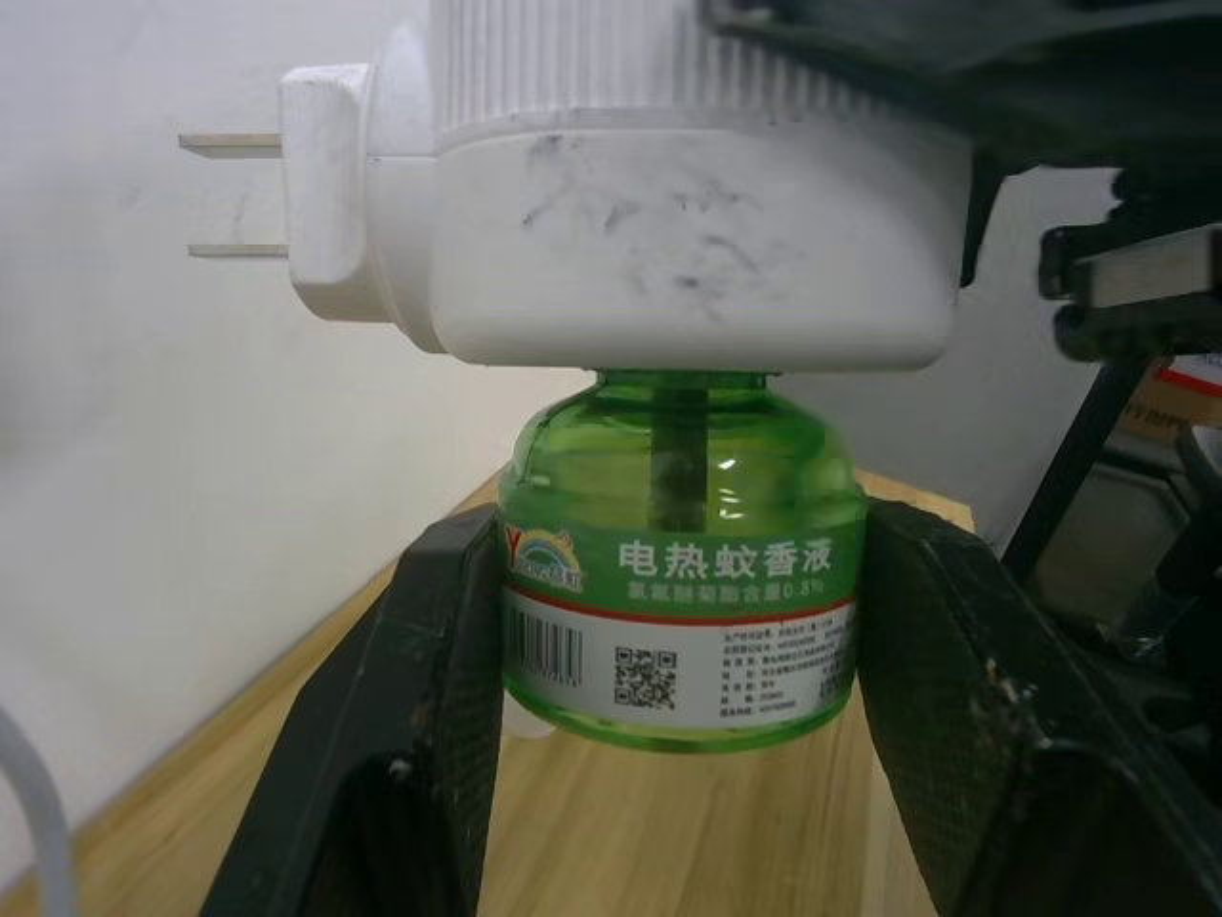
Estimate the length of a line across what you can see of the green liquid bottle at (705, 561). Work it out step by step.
True size ≈ 3.8 cm
Edge pixels: (509, 558), (858, 565)
Size in pixels = √((858 − 509)² + (565 − 558)²) = 349 px
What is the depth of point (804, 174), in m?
0.06
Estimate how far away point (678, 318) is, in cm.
6.1
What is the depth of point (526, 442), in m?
0.09
